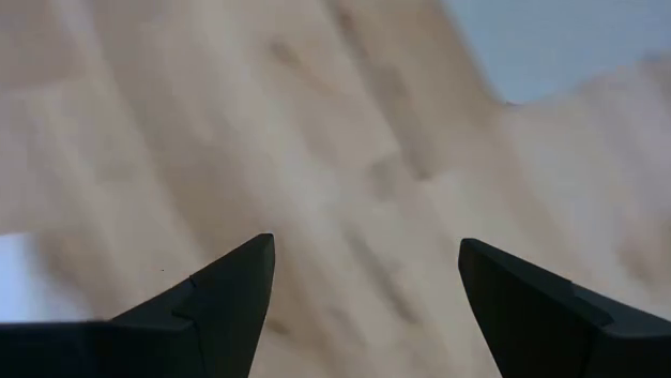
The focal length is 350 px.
Prompt: I want to know how far the spot at x=189, y=76 is from the camera. Measure in centimetres. Answer in JSON.
Response: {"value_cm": 24.9}

Prompt: I want to know how far the spot at x=149, y=161 is from the camera. Measure in centimetres. Answer in JSON.
Response: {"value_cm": 23.6}

Prompt: I want to know how far the spot at x=277, y=102 is from the camera. Measure in centimetres. Answer in JSON.
Response: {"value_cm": 26.0}

